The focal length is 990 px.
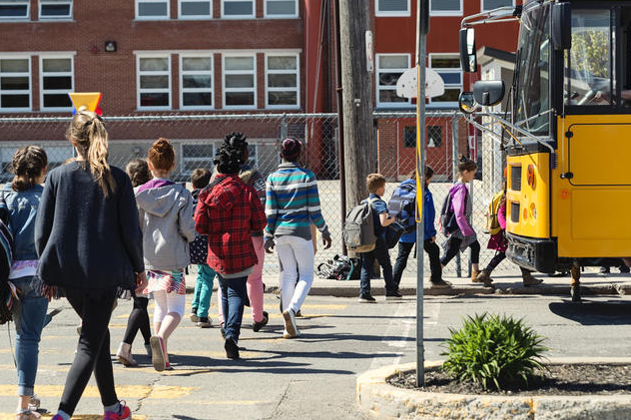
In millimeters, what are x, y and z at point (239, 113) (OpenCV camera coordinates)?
(-2956, -3748, 38293)

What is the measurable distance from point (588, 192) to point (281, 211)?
3001mm

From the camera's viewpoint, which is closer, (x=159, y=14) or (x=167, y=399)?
(x=167, y=399)

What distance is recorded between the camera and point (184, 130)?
37.9m

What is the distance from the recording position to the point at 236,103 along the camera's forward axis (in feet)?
127

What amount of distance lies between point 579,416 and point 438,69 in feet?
105

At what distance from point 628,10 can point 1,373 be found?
264 inches

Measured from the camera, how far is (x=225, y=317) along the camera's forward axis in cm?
854

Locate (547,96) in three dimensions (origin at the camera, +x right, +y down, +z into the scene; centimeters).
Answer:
(230, -113, 982)

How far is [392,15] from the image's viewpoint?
3712 centimetres

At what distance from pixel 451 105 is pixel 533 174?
2725cm

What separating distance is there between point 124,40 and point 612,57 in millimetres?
30787

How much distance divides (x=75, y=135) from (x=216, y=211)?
8.91 feet

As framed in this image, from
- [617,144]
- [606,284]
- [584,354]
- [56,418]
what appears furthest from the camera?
[606,284]

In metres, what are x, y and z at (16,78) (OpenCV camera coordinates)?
(-11.80, -5.20, 38.94)

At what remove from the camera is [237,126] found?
1436 inches

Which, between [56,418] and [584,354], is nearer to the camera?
[56,418]

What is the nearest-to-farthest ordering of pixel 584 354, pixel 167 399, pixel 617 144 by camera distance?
pixel 167 399, pixel 584 354, pixel 617 144

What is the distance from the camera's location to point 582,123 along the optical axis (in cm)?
962

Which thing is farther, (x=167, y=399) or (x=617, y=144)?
(x=617, y=144)

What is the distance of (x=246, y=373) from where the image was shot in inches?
304

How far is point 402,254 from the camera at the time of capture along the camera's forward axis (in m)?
12.0

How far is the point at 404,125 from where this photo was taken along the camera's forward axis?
33.7 metres
